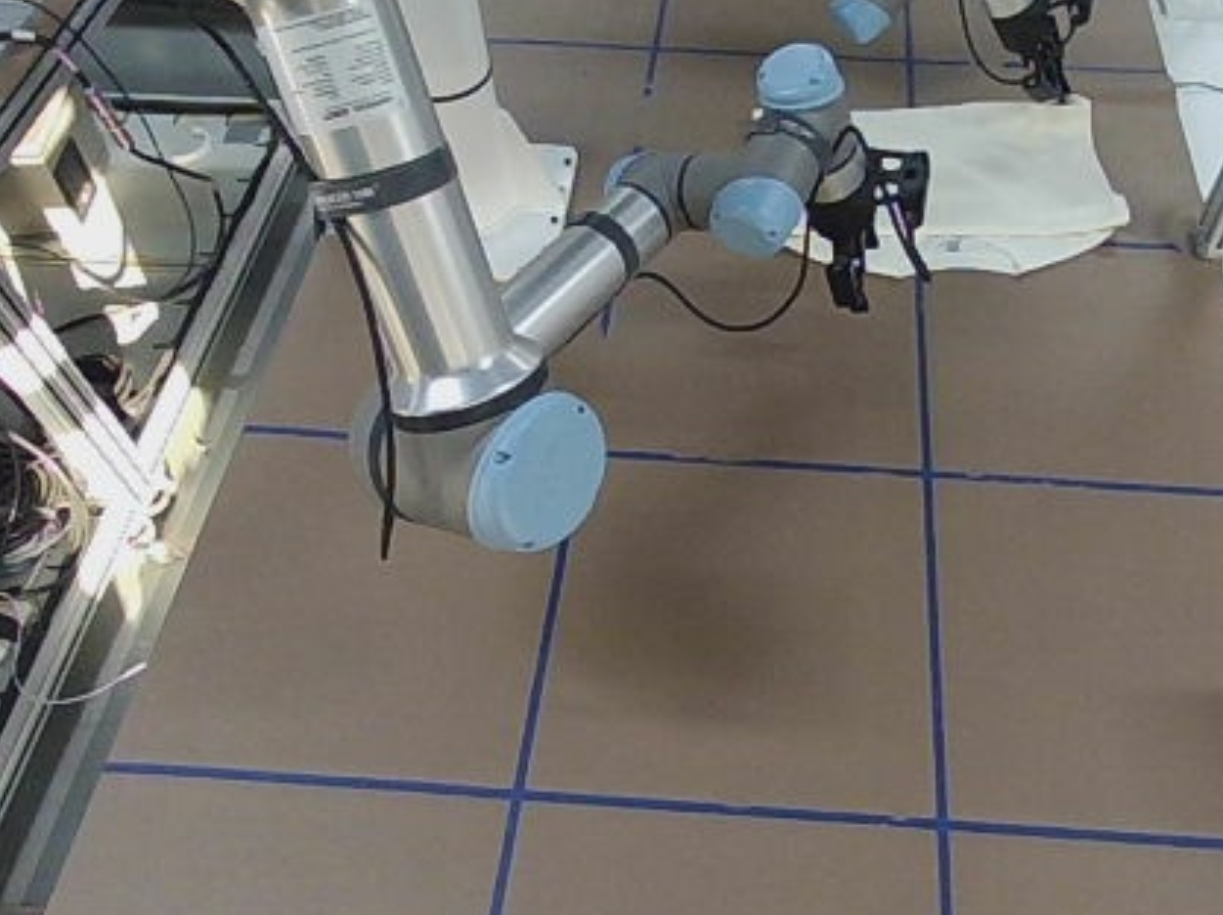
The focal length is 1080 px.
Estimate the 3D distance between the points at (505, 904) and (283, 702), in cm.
31.1
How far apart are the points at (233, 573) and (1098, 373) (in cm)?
102.2
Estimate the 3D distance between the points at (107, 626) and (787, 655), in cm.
151.5
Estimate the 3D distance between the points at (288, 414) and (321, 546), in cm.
19.6
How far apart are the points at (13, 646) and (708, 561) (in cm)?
140.2
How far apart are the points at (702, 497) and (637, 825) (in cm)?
37.5
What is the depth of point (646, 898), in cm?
96.7
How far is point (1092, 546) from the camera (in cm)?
118.7
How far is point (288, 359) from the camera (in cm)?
132.8
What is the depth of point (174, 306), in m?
2.387
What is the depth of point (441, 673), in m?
1.092
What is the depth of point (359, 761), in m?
1.040
